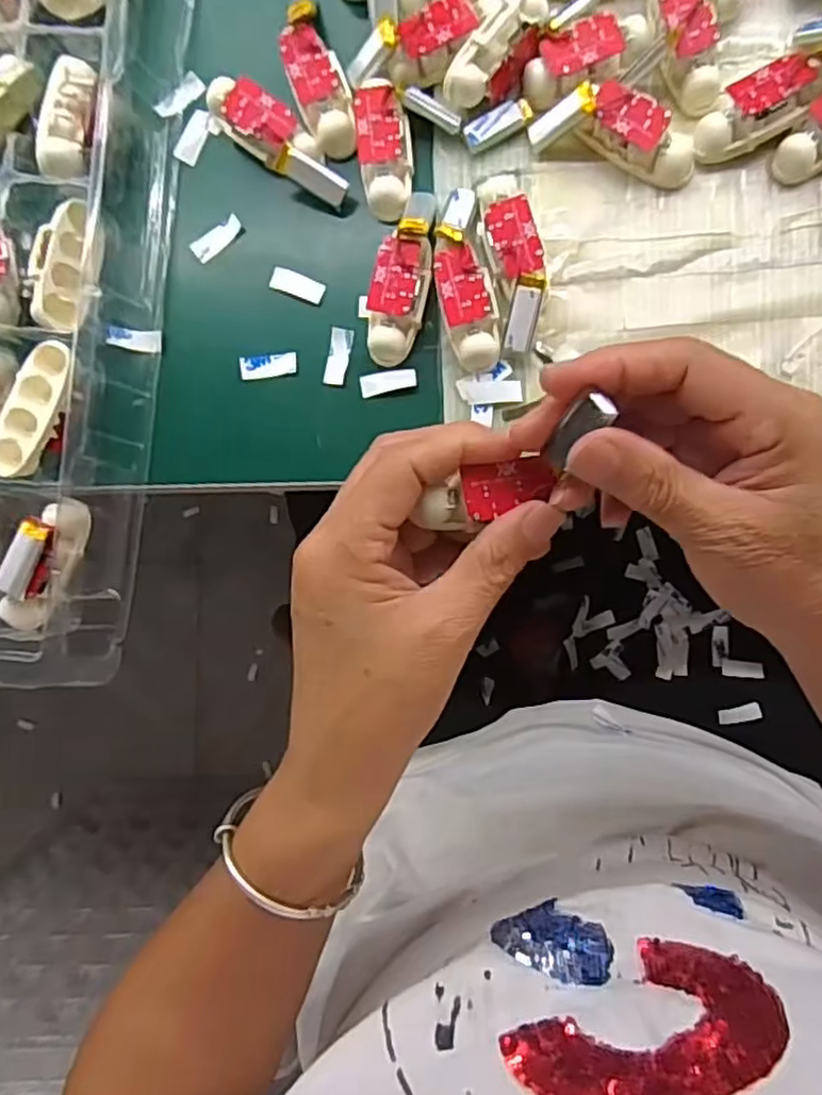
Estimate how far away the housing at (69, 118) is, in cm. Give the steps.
Edge pixels: (74, 57), (57, 181)
True span ≈ 5.8 cm
Span in the image = √((74 - 57)² + (181 - 57)²) = 125 px
Focal length ≈ 700 px
Depth = focal length × true span / span in the image = 700 × 5.8 / 125 = 32.5 cm
